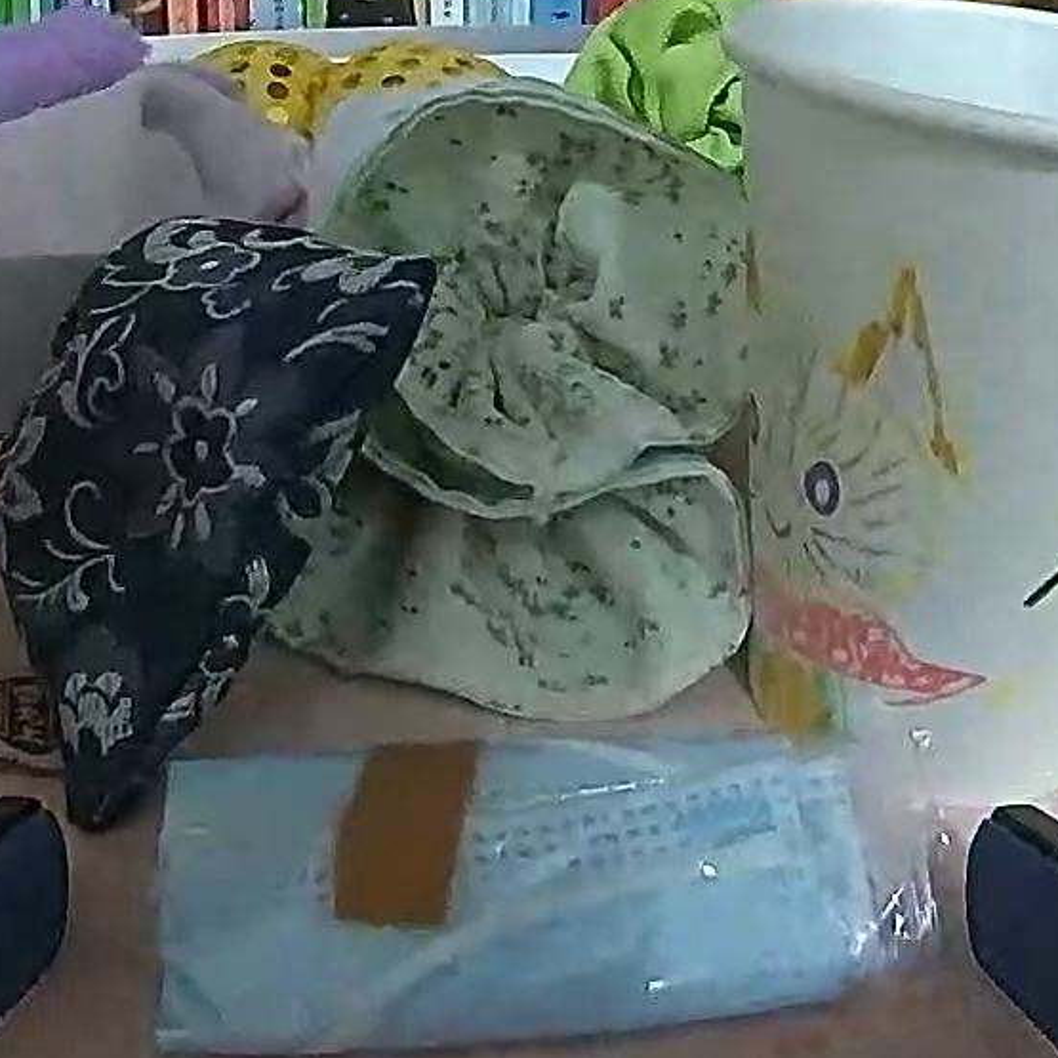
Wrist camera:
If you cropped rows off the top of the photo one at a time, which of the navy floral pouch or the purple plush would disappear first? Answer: The purple plush.
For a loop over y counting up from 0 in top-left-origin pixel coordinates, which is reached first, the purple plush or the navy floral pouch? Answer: The purple plush.
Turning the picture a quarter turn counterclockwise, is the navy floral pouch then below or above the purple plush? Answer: Above.
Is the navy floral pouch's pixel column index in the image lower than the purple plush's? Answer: No.
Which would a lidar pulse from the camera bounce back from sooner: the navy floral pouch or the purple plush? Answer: The navy floral pouch.
